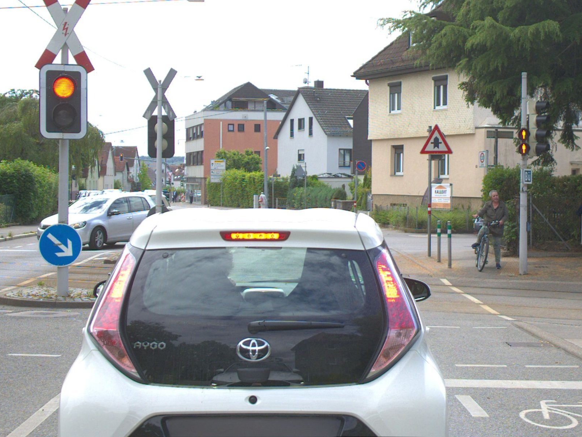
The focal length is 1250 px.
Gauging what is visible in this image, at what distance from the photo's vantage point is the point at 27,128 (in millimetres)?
71055

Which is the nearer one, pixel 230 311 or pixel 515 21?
pixel 230 311

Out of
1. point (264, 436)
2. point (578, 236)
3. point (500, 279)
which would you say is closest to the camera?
point (264, 436)

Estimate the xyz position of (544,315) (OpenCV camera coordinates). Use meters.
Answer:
(3.74, 1.42, 18.33)

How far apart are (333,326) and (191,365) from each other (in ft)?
1.93

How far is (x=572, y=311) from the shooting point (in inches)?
746

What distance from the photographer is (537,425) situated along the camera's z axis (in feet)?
28.2

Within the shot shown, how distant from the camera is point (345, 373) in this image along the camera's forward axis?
502 cm

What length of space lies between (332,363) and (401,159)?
171ft

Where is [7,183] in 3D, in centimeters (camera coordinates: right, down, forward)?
(-1235, -150, 5443)

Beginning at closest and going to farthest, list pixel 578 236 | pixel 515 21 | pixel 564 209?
pixel 515 21 < pixel 578 236 < pixel 564 209

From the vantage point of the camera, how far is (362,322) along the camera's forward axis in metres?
5.06

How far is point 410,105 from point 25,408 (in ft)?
157

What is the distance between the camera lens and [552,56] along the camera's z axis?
86.1ft

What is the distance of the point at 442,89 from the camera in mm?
53222

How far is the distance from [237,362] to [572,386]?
636cm

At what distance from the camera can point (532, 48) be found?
982 inches

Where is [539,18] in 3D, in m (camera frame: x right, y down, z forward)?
(5.90, -4.71, 29.50)

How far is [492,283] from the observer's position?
23872 mm

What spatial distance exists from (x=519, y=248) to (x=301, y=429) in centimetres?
2450

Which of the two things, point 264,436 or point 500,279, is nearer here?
point 264,436

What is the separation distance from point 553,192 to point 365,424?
24.7m

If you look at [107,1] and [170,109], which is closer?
[107,1]
